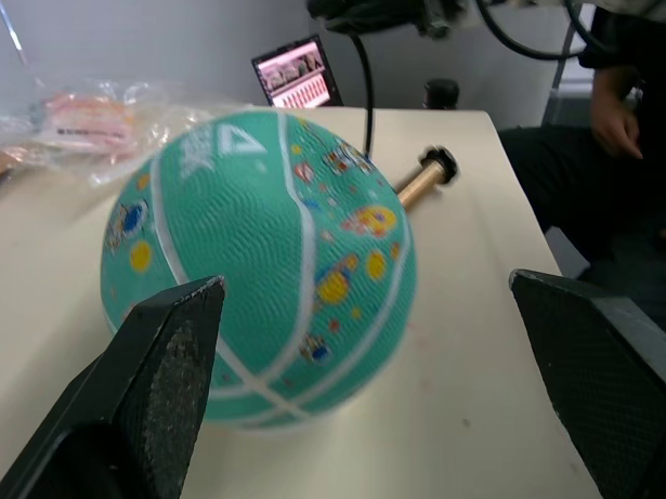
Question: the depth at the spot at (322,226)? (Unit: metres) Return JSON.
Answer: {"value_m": 0.16}

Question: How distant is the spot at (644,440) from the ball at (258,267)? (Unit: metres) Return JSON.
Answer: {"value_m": 0.12}

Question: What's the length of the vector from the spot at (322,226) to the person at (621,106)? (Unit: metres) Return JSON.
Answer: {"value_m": 0.98}

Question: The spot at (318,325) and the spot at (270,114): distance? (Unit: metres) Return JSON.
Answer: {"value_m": 0.11}

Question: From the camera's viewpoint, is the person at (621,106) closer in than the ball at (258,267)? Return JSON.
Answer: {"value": false}

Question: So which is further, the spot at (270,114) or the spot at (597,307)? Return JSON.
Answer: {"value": "spot at (270,114)"}

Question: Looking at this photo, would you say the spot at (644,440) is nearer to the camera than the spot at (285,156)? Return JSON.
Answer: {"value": true}

